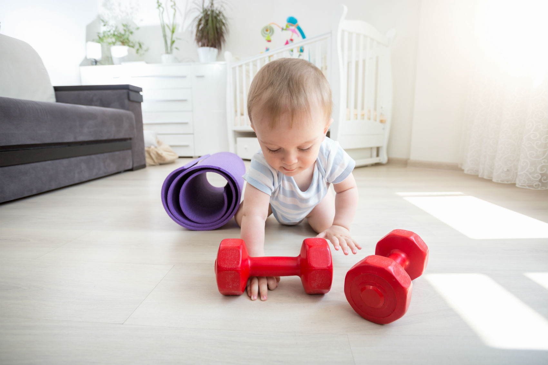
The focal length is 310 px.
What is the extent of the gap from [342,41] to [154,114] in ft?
6.31

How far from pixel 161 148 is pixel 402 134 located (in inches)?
81.7

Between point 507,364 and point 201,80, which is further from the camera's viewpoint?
point 201,80

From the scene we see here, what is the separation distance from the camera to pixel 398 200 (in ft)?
4.30

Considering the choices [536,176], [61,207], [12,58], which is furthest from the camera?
[12,58]

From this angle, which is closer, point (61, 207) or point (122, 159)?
point (61, 207)

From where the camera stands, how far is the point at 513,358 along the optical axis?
41 cm

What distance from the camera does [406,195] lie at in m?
1.40

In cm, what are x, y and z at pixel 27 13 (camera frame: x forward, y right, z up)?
(253, -203, 139)

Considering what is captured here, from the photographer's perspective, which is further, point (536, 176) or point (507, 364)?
point (536, 176)

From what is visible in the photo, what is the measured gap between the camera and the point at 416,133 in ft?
7.79

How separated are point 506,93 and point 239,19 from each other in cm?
266

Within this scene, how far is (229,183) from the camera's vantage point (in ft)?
3.13

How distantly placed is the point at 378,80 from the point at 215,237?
2050 mm

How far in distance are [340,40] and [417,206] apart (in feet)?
4.36

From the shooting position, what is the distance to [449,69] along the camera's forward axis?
2145 mm

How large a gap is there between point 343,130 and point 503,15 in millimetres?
1046

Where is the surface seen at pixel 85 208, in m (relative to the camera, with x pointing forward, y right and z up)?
(1.20, -0.73, -0.10)

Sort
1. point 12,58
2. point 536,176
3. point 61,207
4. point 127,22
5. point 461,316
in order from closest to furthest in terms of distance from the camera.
point 461,316 < point 61,207 < point 536,176 < point 12,58 < point 127,22

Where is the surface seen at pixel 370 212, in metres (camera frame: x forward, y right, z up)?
(1.13, 0.35, -0.11)

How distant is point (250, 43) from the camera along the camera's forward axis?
3.35 m

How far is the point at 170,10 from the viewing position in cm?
338

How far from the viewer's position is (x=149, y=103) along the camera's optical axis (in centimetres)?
308
